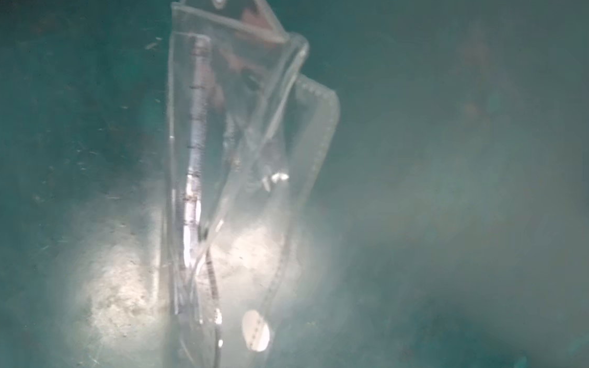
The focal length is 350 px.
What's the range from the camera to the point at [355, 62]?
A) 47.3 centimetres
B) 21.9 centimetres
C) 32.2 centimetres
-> B) 21.9 centimetres
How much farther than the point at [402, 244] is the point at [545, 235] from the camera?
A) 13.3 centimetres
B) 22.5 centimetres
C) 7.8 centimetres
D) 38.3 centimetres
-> C) 7.8 centimetres
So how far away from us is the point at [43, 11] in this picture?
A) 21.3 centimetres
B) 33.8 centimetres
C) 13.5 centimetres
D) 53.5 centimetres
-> C) 13.5 centimetres
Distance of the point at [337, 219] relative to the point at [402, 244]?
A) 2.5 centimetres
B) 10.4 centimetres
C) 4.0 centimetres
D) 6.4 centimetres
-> D) 6.4 centimetres
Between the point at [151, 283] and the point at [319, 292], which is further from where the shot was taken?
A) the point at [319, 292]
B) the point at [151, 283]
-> A) the point at [319, 292]
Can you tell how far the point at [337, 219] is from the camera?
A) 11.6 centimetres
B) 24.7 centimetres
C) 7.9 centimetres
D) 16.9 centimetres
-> B) 24.7 centimetres
